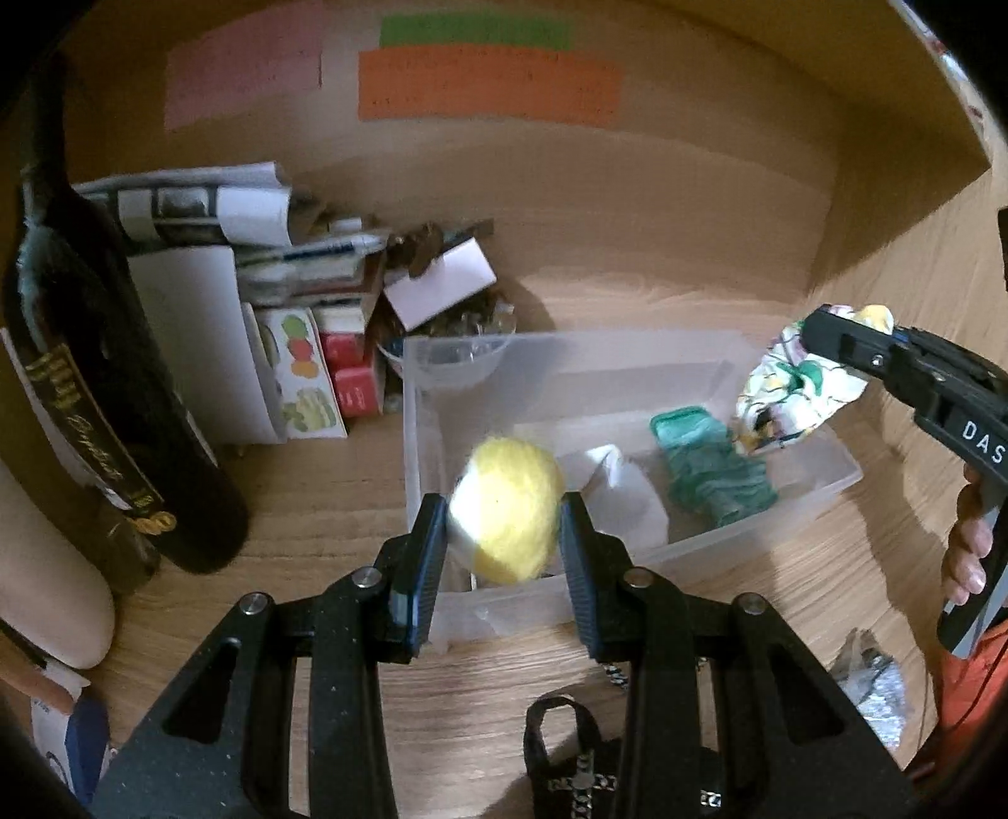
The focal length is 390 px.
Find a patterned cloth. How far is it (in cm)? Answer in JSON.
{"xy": [796, 388], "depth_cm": 13.1}
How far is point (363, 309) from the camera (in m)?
0.22
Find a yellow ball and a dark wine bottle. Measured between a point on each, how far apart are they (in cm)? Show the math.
Yellow ball: pixel (505, 501), depth ≈ 10.6 cm
Dark wine bottle: pixel (173, 479), depth ≈ 13.6 cm
Difference across the image ≈ 16.2 cm
Depth difference = 13.6 - 10.6 = 3.0 cm
Total distance = sqrt(difference across the image^2 + depth difference^2) = sqrt(16.2^2 + 3.0^2) = 16.5 cm
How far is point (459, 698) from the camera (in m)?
0.14
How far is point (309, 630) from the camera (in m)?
0.06
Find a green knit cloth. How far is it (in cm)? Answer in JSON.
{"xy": [719, 484], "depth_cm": 20.4}
